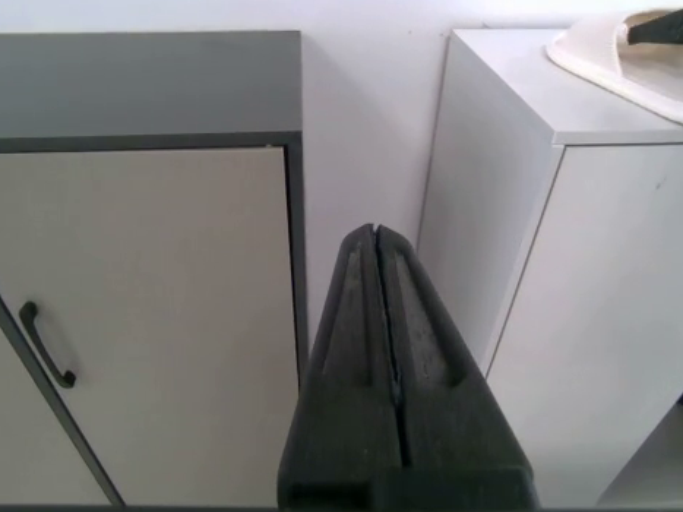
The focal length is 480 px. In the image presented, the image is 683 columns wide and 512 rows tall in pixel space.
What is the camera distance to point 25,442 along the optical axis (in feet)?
1.559

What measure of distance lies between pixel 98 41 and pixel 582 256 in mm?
447

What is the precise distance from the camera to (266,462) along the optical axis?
20.49 inches

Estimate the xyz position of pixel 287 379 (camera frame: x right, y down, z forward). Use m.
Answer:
(-0.049, 0.109, 0.425)

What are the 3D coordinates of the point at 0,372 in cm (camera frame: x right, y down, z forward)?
(-29.1, 9.9, 40.5)

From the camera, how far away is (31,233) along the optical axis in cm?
31.7

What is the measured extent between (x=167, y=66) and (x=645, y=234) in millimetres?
378

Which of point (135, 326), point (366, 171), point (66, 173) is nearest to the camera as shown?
point (66, 173)

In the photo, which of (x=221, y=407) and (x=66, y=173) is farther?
(x=221, y=407)

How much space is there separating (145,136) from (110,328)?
172mm

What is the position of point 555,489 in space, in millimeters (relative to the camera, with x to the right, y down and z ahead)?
(279, 306, 632)

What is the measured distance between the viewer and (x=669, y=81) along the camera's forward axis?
347mm

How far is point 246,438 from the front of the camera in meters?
0.484

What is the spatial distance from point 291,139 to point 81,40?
0.938ft

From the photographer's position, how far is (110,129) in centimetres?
28.4

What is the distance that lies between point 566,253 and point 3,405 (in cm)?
50.1

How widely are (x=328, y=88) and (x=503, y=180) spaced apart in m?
0.246

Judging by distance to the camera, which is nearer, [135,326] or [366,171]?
[135,326]

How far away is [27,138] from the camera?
0.912 ft

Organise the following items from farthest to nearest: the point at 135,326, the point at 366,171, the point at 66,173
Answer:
the point at 366,171
the point at 135,326
the point at 66,173

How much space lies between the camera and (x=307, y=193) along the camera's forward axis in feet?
2.024

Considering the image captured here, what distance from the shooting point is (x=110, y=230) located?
1.041 ft

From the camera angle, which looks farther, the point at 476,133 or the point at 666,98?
the point at 476,133
